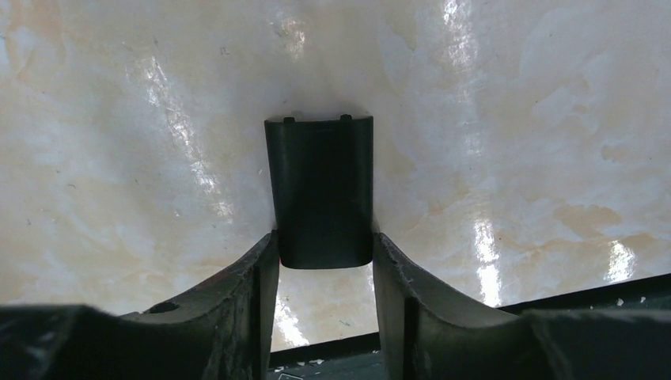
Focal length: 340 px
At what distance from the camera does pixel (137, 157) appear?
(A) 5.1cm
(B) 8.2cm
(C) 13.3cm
C
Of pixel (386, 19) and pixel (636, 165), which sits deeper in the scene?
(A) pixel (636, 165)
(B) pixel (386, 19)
A
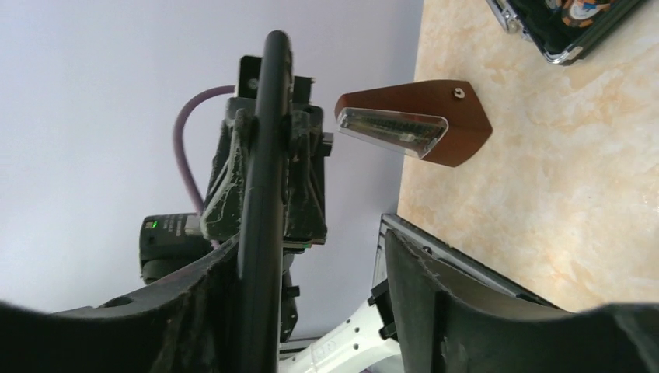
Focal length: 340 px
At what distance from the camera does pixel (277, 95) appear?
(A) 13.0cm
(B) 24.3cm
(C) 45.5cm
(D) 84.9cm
A
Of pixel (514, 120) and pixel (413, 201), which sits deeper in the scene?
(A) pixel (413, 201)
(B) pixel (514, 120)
A
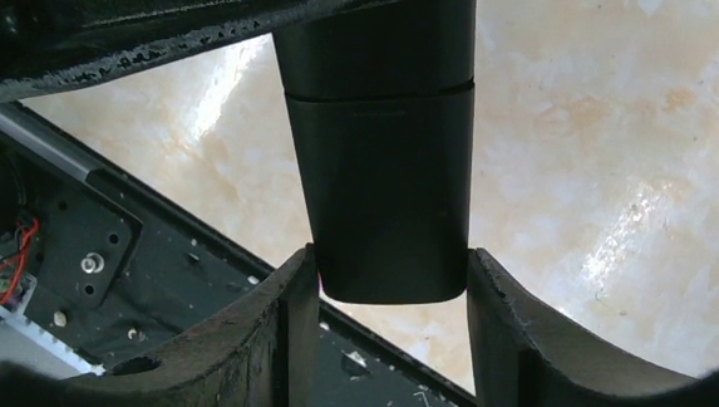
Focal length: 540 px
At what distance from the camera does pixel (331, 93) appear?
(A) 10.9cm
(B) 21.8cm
A
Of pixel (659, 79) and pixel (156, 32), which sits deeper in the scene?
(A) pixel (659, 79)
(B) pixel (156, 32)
A
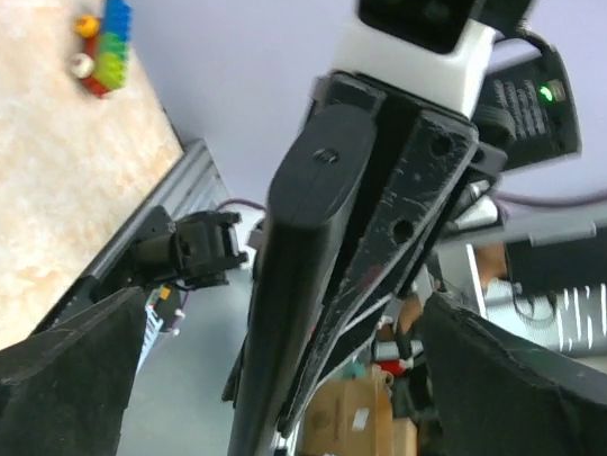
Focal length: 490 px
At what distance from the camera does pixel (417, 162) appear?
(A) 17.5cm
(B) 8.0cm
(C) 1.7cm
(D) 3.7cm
A
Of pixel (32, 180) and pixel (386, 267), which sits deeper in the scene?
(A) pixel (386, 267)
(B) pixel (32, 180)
B
